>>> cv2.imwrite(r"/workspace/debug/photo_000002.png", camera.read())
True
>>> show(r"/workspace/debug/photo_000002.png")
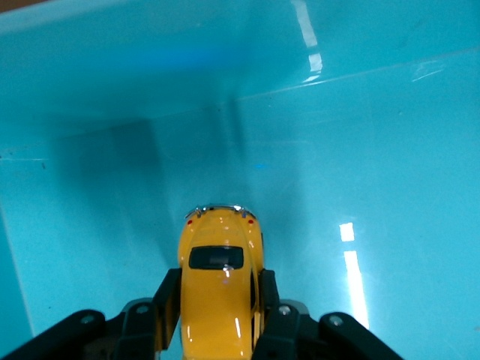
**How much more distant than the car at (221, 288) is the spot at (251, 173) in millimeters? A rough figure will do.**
approx. 31 millimetres

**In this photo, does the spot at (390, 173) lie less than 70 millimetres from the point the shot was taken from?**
no

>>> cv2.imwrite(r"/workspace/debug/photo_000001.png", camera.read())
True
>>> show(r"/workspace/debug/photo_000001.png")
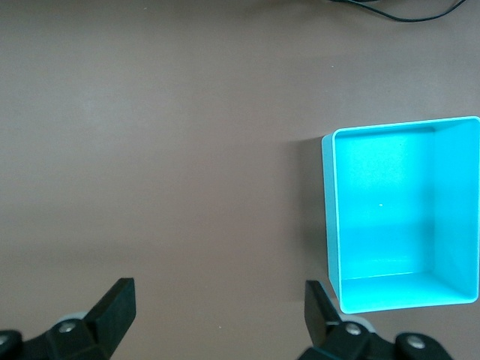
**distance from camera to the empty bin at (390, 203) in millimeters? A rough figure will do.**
approx. 577 millimetres

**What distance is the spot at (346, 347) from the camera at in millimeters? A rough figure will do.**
approx. 95 millimetres

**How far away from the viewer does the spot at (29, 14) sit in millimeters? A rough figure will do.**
approx. 538 millimetres

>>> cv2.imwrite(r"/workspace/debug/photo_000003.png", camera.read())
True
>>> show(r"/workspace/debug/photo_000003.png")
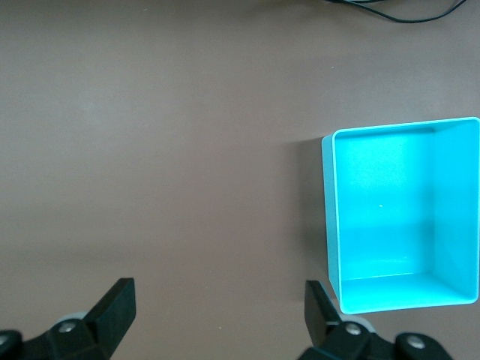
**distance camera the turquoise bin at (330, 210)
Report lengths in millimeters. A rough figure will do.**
approx. 539 millimetres

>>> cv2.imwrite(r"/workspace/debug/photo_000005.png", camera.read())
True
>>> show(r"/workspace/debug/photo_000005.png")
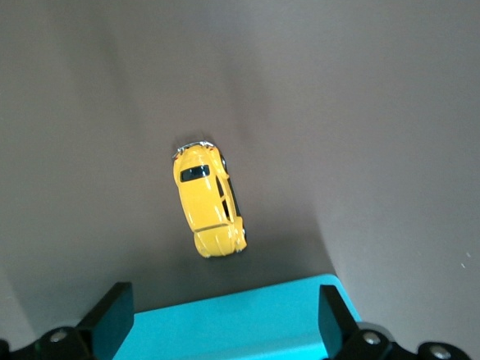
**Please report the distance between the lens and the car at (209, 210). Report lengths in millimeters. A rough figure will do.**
approx. 272 millimetres

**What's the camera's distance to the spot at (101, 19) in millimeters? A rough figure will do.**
approx. 271 millimetres

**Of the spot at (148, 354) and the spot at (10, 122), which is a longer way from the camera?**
the spot at (10, 122)

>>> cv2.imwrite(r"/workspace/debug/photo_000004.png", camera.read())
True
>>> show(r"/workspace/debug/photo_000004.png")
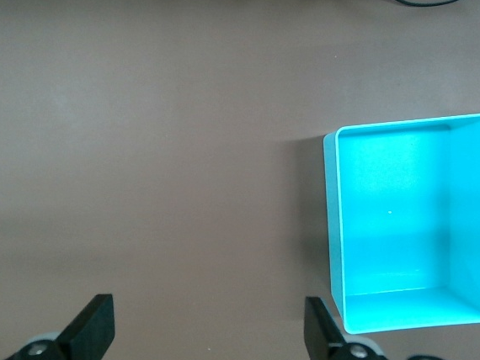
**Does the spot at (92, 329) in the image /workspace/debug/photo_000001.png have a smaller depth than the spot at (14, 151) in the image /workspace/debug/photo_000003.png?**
yes

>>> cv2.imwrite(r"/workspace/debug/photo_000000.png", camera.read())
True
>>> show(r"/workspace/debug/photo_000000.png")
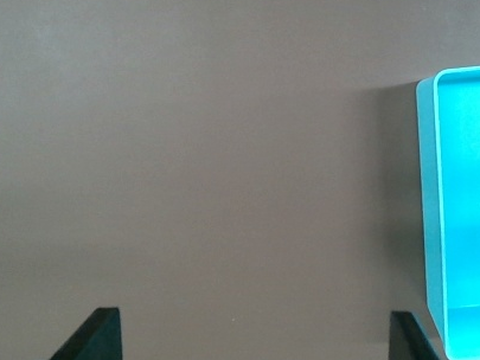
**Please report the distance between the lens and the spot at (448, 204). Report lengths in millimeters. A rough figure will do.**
approx. 555 millimetres

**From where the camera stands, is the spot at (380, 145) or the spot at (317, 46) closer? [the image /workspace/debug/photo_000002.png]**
the spot at (317, 46)

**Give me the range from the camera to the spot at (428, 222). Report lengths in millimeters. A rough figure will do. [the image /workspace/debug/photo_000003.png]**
approx. 582 millimetres

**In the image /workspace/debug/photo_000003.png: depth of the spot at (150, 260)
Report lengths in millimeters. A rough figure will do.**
approx. 595 millimetres

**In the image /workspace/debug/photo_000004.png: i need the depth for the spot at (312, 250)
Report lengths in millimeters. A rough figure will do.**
approx. 589 millimetres

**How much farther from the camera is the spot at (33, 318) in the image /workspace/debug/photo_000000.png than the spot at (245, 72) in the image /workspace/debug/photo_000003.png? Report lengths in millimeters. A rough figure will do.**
93 millimetres

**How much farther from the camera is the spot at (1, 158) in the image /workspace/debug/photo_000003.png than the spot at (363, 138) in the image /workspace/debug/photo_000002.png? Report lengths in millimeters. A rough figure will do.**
412 millimetres

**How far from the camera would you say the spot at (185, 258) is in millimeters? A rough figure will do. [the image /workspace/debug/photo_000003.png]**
approx. 594 millimetres

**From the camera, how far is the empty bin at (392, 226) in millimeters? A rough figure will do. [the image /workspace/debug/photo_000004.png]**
approx. 586 millimetres

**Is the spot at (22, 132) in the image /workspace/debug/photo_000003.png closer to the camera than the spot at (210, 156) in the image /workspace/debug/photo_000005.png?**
no

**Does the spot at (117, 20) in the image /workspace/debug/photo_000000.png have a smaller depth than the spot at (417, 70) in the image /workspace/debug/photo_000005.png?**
no

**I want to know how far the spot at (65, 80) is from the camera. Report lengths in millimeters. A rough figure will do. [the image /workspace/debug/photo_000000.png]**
approx. 581 millimetres

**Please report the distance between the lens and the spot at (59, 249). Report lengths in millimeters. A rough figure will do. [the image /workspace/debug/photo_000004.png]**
approx. 581 millimetres

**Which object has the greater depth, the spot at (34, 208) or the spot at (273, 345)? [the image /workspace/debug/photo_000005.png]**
the spot at (34, 208)

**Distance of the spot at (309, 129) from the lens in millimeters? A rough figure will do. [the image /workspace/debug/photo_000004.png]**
approx. 567 millimetres

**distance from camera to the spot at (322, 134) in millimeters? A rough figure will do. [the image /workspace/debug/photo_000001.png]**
approx. 563 millimetres

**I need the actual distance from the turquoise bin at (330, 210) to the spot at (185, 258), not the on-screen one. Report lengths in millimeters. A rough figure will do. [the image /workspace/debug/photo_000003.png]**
approx. 303 millimetres

